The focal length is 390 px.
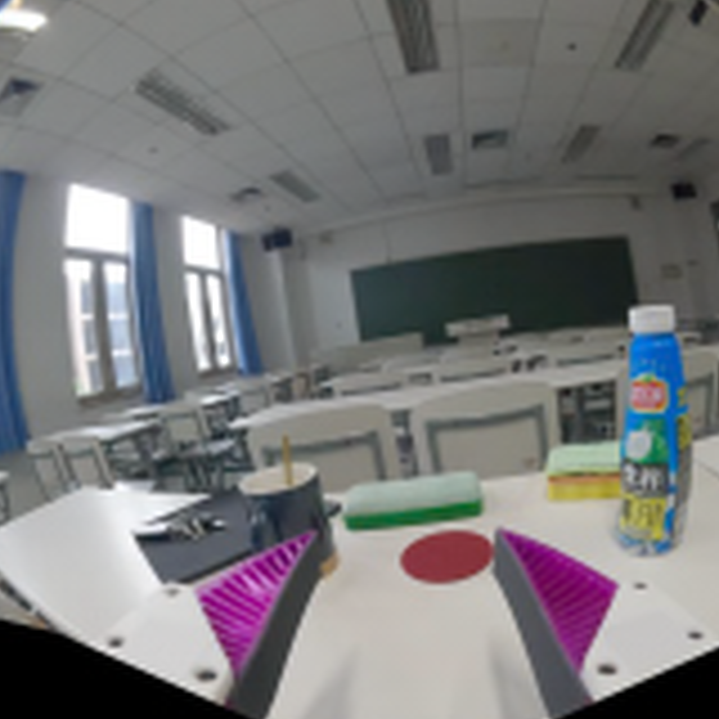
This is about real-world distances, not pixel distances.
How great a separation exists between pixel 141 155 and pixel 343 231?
386.4 cm

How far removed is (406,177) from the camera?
14.916 feet

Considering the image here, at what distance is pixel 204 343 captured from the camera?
5113 millimetres

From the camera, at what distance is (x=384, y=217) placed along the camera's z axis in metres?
5.931

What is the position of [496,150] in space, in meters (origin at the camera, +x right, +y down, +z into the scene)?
(1.466, -2.408, 3.810)

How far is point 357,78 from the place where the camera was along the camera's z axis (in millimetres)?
2293

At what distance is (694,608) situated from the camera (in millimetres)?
157

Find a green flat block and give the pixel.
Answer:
(411,505)

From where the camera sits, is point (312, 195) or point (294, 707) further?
point (312, 195)

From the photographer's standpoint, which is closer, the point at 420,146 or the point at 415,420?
the point at 415,420

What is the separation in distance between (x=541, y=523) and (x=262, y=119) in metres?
3.282

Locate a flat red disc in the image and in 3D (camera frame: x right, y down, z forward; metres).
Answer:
[447,554], at (0.082, 0.190, 0.344)

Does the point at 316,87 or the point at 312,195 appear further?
the point at 312,195

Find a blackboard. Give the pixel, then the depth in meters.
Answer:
(487, 289), 5.487 meters

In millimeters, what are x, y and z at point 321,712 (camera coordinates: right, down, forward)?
(-35, 229, 177)

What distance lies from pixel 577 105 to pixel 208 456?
4.301m

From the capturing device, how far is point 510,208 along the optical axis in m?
5.428

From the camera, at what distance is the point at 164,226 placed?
4.131m

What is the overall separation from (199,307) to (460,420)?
188.23 inches

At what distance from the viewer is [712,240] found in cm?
407.7

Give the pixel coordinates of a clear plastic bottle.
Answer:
[653, 429]
